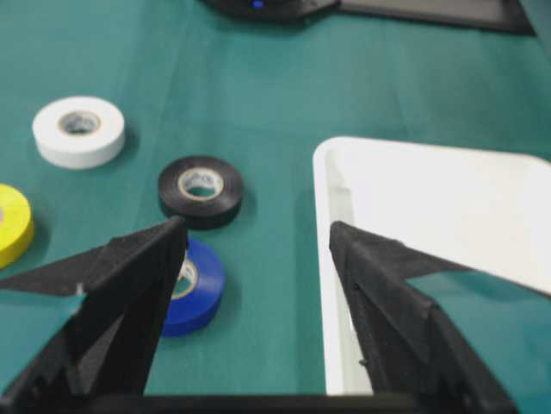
> the depth at pixel (488, 333)?
8.0 centimeters
> Pixel (523, 381) or pixel (174, 25), farther from camera?
Pixel (174, 25)
> Which one's further back, pixel (39, 266) or pixel (331, 102)?
Pixel (331, 102)
> Does the camera see pixel (435, 96) from a shorter distance than pixel (430, 322)?
Nope
> Pixel (174, 25) to pixel (435, 96), how far?
31.2 centimeters
